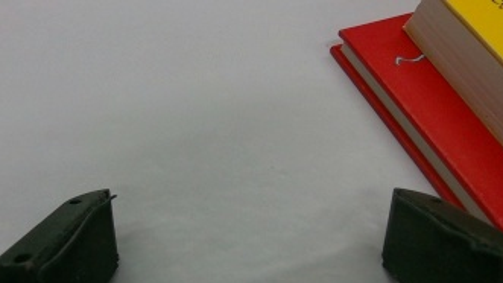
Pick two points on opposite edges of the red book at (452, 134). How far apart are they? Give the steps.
Physical size ~ 2.5 cm
Endpoints: (415, 162), (476, 117)
Apparent size = sqrt((476 - 415)**2 + (162 - 117)**2) = 76 px
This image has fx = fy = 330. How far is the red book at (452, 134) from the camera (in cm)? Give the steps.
Distance from the camera = focal length * physical size / apparent size = 330 * 2.5 / 76 = 10.9 cm
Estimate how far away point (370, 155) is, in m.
0.12
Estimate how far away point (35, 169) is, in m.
0.11
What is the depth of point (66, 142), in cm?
11.9
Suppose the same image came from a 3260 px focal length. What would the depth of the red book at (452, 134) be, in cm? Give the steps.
Distance from the camera = focal length * physical size / apparent size = 3260 * 2.5 / 76 = 107.2 cm
